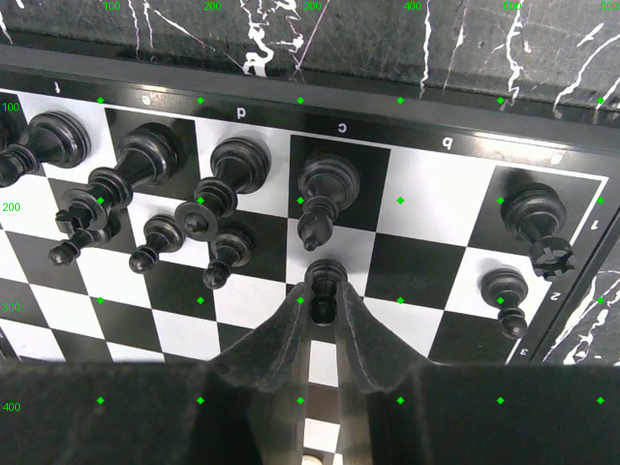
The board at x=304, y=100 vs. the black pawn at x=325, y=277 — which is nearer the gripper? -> the black pawn
